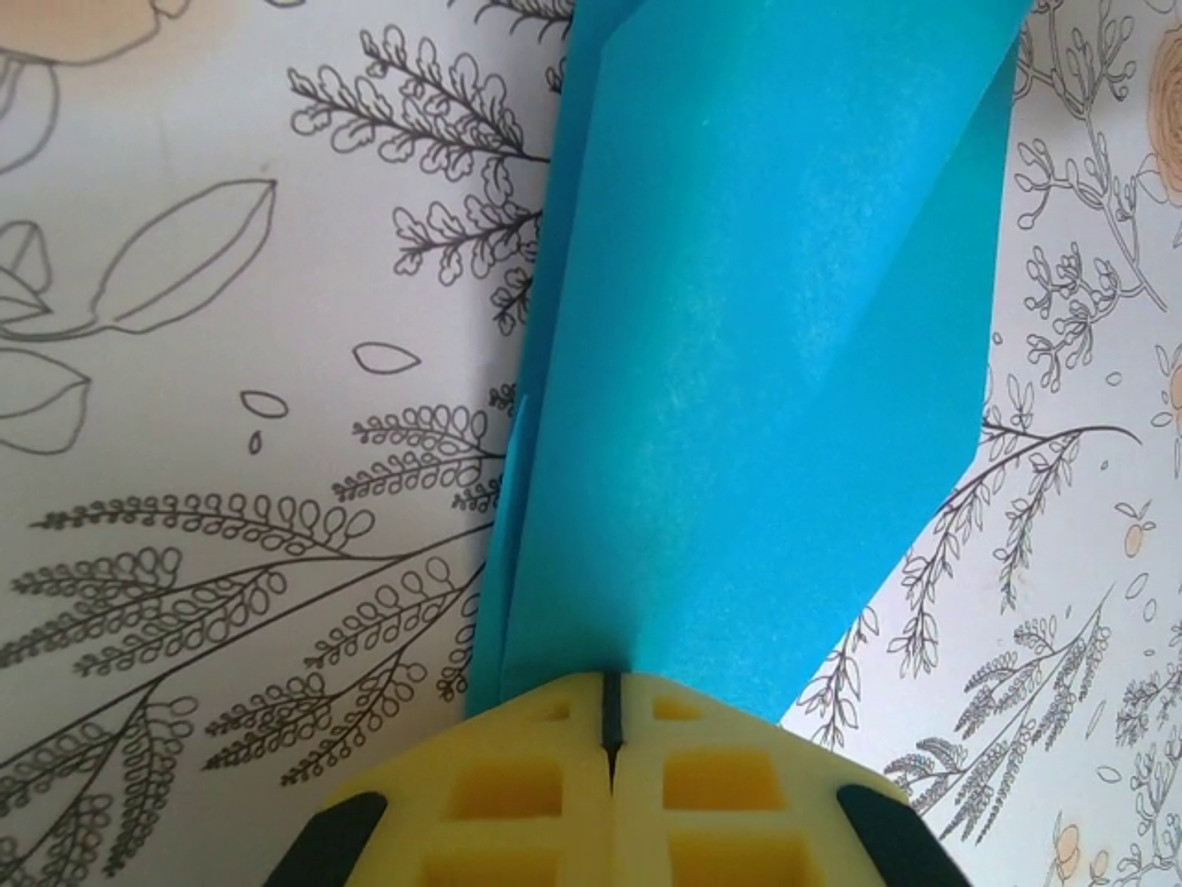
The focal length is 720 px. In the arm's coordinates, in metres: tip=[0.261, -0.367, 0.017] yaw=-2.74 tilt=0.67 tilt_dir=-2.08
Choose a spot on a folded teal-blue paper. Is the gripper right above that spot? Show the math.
Folded teal-blue paper: pixel (776, 370)
Where the gripper would land: (599, 700)
Offset right in the image ~ 0.022 m
Offset up in the image ~ 0.043 m
Image right, in the arm's axes = (cos(yaw), sin(yaw)) = (cos(-2.74), sin(-2.74)) = (-0.920, -0.391)
Image up, in the arm's axes = (-sin(yaw), cos(yaw)) = (0.391, -0.920)
Move = offset right * image right + offset up * image up = 0.022 * (-0.920, -0.391) + 0.043 * (0.391, -0.920) = (-0.003, -0.048) m
New position = tip + move = (0.261, -0.367) + (-0.003, -0.048) = (0.258, -0.415) m
Length of the move = sqrt((-0.003)**2 + (-0.048)**2) = 0.048 m
Lined up (within 0.02 m)? 0.048 >= 0.02, so no
